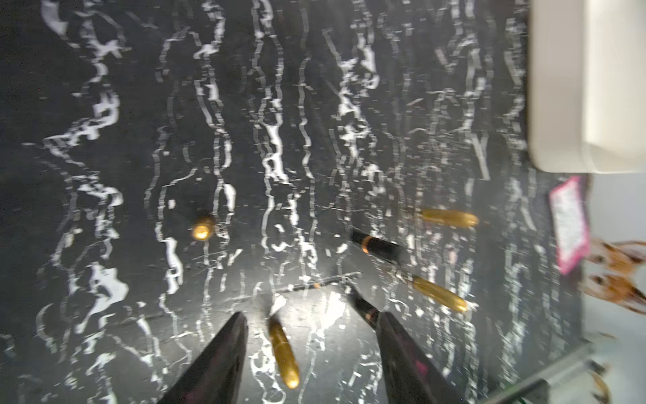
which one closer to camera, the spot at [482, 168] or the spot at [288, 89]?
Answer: the spot at [288, 89]
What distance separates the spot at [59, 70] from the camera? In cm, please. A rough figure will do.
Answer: about 19 centimeters
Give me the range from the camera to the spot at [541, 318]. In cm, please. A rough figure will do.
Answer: about 46 centimeters
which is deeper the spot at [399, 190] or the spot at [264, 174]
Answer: the spot at [399, 190]
